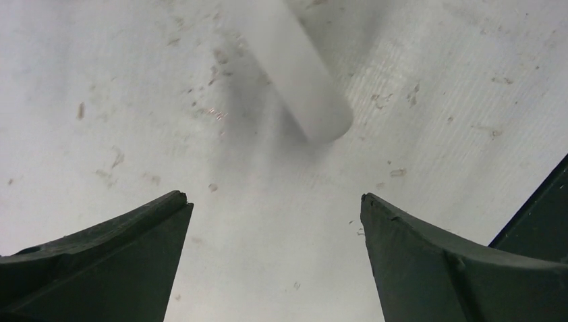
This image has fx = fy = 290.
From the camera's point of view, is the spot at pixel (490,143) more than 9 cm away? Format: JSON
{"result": true}

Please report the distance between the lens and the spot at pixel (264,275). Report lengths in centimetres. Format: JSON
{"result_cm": 27.4}

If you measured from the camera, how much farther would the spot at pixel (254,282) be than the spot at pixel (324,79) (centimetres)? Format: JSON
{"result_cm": 12.7}

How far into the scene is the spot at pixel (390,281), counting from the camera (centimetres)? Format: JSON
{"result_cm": 10.7}

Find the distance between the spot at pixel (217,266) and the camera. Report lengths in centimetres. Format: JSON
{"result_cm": 27.1}

